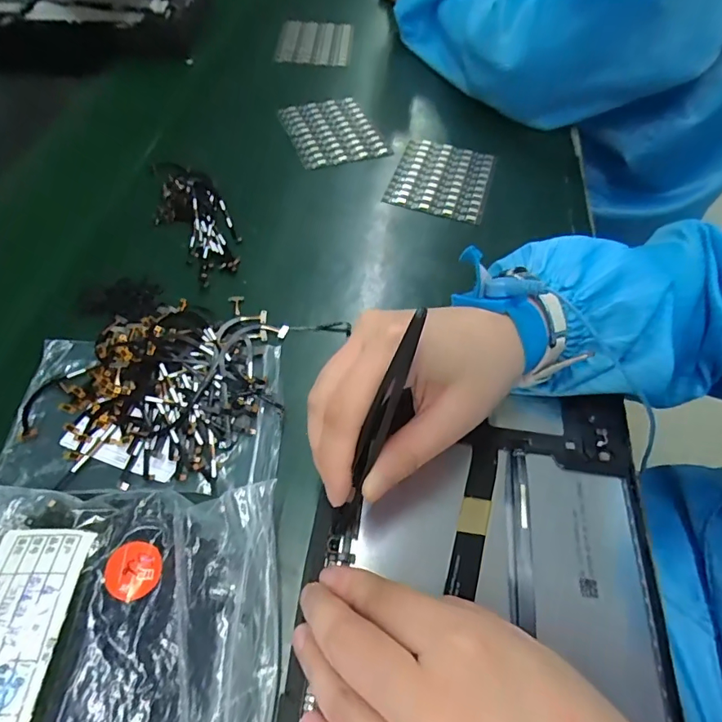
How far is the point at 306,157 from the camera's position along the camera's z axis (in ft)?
1.389

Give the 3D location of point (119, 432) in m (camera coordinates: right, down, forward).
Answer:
(-0.137, 0.041, 0.269)

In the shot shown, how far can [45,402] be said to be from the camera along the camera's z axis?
0.278m

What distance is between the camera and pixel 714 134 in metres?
0.479

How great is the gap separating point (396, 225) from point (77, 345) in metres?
0.244

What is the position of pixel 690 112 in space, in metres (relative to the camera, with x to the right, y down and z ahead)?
(0.322, -0.243, 0.464)

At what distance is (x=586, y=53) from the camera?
1.318ft

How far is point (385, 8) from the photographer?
23.92 inches

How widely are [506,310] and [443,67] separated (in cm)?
40.9

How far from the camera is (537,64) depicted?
41.7 cm

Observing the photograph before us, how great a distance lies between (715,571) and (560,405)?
182mm

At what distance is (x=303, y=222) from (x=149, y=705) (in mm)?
313

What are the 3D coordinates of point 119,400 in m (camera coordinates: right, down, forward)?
(-0.142, 0.023, 0.280)

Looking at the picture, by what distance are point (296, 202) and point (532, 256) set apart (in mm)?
200

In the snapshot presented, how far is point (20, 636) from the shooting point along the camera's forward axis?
0.625ft

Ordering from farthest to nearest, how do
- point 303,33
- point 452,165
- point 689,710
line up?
point 303,33
point 452,165
point 689,710

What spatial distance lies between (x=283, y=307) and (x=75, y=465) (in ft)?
0.504

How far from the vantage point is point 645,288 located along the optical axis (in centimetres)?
23.9

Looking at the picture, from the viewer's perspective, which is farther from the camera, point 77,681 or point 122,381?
point 122,381

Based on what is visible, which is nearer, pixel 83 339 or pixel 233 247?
pixel 83 339

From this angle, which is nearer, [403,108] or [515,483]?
[515,483]

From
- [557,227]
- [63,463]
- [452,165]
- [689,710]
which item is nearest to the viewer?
[63,463]

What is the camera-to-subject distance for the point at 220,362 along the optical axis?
0.293m
